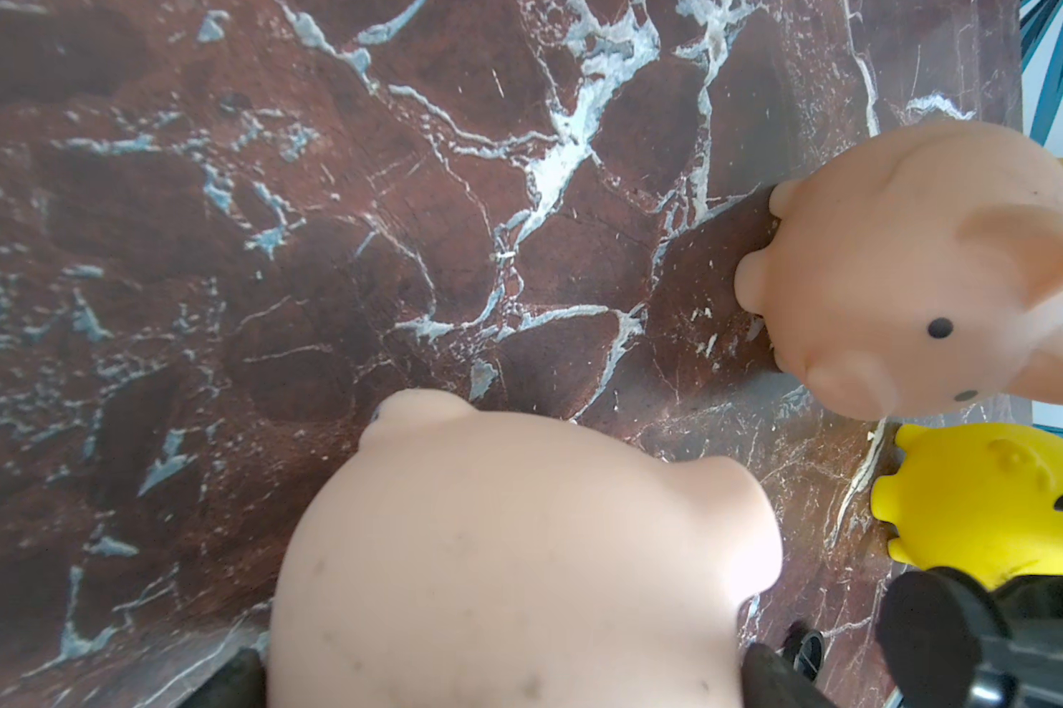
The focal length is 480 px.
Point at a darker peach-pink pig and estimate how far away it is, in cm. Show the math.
Pixel: (915, 277)
Edges: (907, 126), (928, 415)
Span in the image = √((928 − 907)² + (415 − 126)²) = 290 px
Actual span ≈ 10.9 cm
Depth = focal length × actual span / span in the image = 480 × 10.9 / 290 = 18.0 cm
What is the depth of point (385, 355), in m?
0.15
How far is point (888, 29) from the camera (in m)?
0.31
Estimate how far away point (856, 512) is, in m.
0.32
